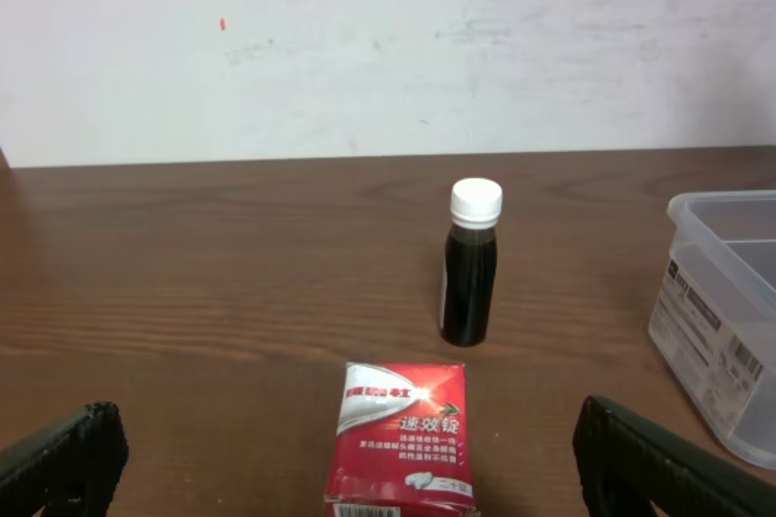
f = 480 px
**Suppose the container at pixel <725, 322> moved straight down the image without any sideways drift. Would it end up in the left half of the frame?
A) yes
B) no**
B

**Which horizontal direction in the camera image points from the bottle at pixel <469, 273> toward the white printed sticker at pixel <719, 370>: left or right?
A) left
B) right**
B

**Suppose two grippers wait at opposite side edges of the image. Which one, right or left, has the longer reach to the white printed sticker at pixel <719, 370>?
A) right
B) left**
B

